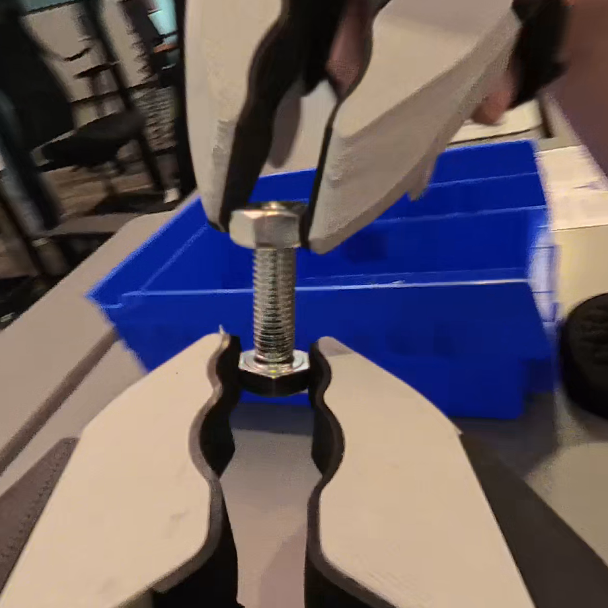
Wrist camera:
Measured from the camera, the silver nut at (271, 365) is 0.12 metres away.
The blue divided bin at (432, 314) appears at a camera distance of 0.29 metres.
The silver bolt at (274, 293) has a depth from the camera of 0.12 metres.
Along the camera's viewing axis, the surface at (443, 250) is 0.48 metres out.
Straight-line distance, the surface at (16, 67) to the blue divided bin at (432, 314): 2.95 metres.
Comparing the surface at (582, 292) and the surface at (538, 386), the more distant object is the surface at (582, 292).
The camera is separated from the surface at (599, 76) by 0.23 metres.
